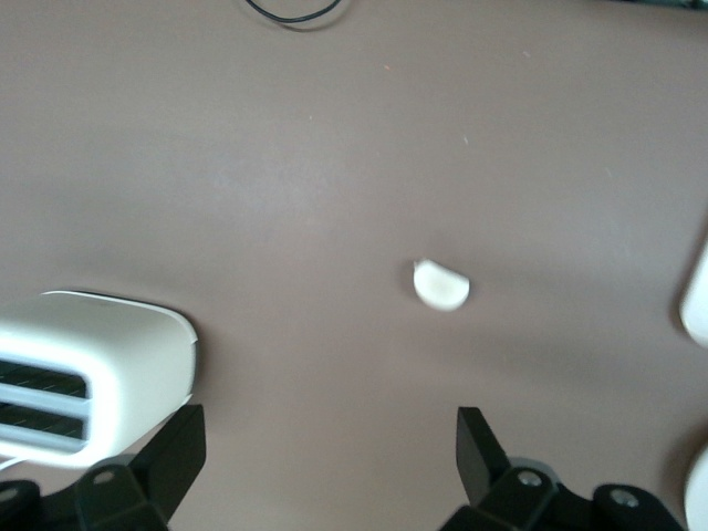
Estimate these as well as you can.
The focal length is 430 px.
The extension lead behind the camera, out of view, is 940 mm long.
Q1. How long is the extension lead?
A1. 940 mm

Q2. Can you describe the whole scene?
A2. A white two-slot toaster sits on a plain greyish-brown surface, with a small white piece with one straight edge lying near the middle. Black gripper parts show along the bottom, and white rounded objects are cut off at the right edge. Part of a dark cable loops in at the top.

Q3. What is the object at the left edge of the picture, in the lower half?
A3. It is a white toaster with two slots.

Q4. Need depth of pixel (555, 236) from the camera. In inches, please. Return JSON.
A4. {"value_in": 19.4}

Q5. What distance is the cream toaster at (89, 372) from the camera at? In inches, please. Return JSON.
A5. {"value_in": 15.5}

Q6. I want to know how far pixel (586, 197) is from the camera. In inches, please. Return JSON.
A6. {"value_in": 19.1}

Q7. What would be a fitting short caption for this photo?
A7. Toaster and white objects seen from above a gripper

